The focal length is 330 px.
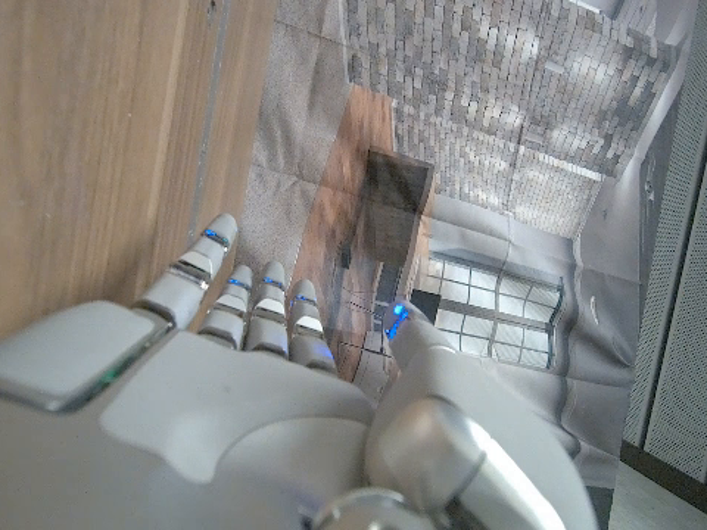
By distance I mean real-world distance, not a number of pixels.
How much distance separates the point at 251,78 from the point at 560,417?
30.86 inches

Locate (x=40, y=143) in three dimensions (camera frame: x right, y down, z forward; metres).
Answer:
(-0.096, -0.034, 0.094)

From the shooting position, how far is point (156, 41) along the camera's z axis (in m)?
0.15

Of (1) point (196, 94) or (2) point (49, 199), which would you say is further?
(1) point (196, 94)

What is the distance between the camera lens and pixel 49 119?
96 millimetres

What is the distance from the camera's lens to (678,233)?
132.0cm

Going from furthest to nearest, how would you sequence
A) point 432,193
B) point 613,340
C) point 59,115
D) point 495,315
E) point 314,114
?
point 613,340 → point 495,315 → point 432,193 → point 314,114 → point 59,115

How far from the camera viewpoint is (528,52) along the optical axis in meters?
0.65

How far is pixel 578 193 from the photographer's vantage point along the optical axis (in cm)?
68.0

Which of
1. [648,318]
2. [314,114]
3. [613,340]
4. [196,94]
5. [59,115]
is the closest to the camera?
[59,115]

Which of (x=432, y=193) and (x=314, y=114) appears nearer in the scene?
(x=314, y=114)

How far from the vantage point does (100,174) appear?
0.13 m

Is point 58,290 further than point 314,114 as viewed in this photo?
No

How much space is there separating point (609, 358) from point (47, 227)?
0.88 meters

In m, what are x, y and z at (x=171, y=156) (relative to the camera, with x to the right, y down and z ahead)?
(-0.113, -0.061, 0.195)

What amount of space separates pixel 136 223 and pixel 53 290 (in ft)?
0.20

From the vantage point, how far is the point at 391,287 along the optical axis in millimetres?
593

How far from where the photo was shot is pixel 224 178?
347 mm

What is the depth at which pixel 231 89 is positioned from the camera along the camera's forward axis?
315mm

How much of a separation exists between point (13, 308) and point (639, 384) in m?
1.82

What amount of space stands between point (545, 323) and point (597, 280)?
0.444 ft

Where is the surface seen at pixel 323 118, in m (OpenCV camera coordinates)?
(-0.054, -0.228, 0.555)

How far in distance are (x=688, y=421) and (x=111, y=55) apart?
174.8 cm
